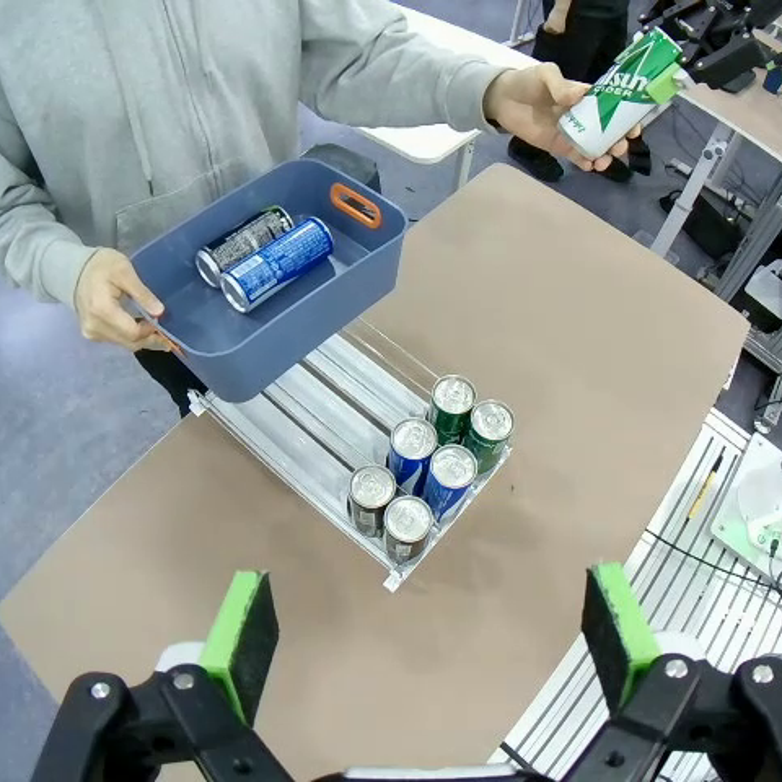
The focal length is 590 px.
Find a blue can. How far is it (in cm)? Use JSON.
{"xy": [285, 259], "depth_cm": 62.7}
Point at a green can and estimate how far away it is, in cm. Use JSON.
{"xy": [491, 422], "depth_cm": 66.6}
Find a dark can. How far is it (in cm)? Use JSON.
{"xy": [271, 224], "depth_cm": 65.0}
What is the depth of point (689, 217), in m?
2.497
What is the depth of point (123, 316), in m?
0.520
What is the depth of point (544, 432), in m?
0.829
